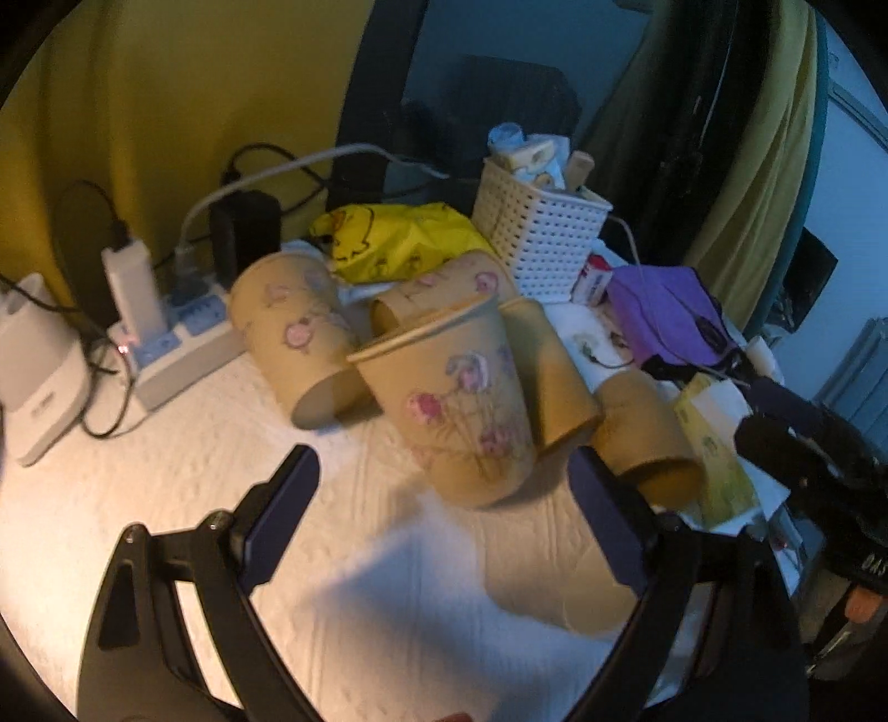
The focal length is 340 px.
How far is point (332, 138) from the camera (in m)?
0.23
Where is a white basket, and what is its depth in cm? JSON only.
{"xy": [544, 234], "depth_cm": 25.9}
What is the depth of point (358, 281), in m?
0.25
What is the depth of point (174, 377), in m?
0.17
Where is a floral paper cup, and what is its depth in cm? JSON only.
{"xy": [442, 374], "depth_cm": 13.0}
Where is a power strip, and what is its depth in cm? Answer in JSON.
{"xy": [201, 342], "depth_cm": 17.8}
